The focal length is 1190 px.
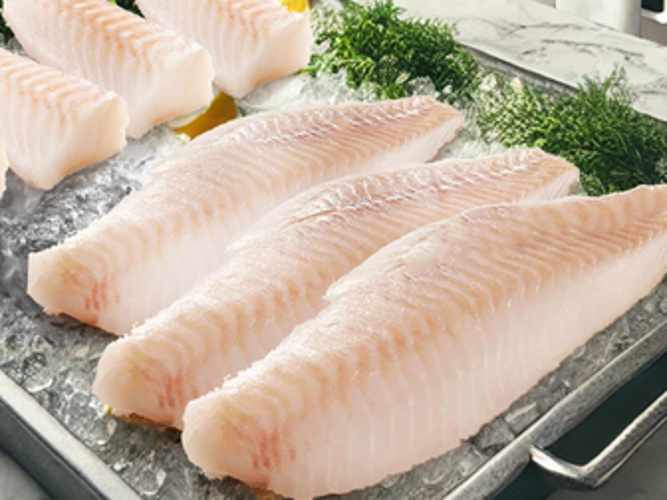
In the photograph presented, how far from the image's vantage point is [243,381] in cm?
77

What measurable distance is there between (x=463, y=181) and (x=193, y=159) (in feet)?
0.80

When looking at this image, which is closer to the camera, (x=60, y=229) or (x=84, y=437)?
(x=84, y=437)

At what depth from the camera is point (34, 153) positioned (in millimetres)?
1167

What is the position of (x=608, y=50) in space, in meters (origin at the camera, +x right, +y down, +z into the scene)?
(0.34, -0.25, 1.53)

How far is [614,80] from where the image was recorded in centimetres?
135

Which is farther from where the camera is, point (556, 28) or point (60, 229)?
point (556, 28)

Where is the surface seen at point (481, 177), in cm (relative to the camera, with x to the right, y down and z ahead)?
(13, -6, 106)

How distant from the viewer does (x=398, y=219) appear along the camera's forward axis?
100cm

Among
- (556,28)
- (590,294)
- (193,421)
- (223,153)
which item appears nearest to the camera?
(193,421)

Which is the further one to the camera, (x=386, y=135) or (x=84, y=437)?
(x=386, y=135)

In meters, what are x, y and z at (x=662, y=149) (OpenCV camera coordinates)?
(0.30, -0.09, 1.13)

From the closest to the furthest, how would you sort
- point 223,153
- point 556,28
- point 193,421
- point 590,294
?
point 193,421
point 590,294
point 223,153
point 556,28

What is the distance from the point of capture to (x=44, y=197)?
1.16 metres

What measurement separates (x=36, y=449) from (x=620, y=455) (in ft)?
1.26

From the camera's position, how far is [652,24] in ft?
10.1

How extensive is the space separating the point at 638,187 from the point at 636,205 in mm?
35

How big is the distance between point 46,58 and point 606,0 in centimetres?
147

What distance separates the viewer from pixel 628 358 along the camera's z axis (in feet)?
2.75

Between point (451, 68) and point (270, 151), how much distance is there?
0.30 meters

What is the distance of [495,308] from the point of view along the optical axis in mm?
858

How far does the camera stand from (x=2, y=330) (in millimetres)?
938

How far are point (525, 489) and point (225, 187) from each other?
1.32ft
